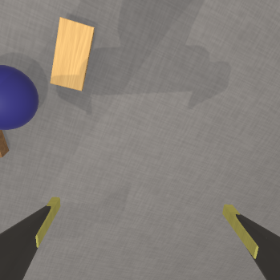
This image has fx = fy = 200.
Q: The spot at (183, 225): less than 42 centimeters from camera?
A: yes
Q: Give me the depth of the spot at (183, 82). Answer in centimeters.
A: 22.4
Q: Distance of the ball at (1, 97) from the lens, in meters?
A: 0.140
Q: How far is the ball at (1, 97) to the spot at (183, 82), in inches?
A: 7.0
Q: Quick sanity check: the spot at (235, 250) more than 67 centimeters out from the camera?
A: no
